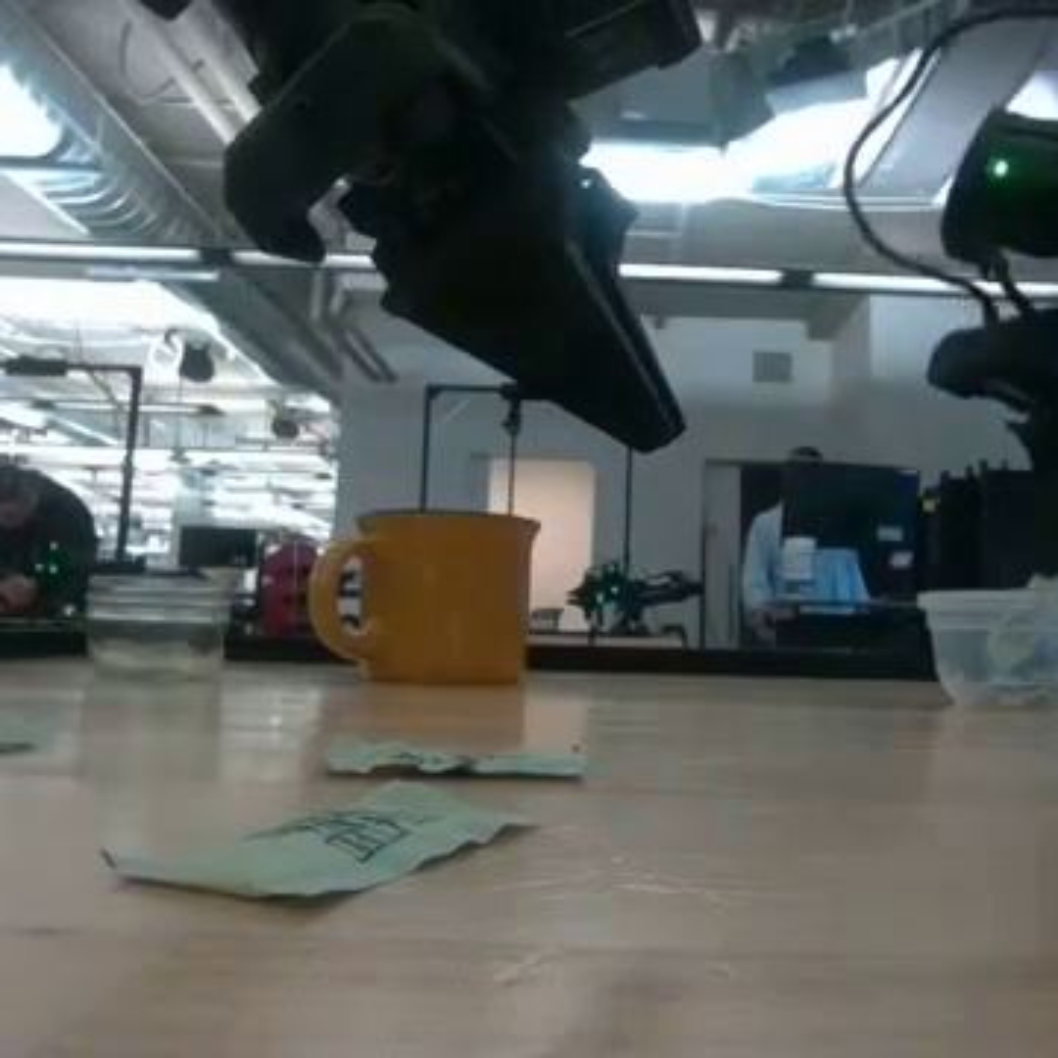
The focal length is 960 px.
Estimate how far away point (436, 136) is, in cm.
24.9
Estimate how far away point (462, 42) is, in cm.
18.4
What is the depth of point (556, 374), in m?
0.258
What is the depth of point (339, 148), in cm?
18.8
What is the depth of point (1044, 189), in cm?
46.9
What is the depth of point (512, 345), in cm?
25.5
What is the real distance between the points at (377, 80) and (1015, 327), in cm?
40.9
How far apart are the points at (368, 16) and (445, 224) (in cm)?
5.8
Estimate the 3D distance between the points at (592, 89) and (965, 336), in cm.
23.9
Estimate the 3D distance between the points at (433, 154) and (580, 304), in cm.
5.1
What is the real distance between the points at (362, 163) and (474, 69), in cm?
2.8
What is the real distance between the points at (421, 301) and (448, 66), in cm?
7.3
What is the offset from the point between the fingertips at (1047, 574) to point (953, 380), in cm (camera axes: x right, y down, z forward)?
-6.3, -9.2, -4.2
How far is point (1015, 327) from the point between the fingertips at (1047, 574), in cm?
13.0
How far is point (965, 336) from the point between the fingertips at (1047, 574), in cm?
13.3
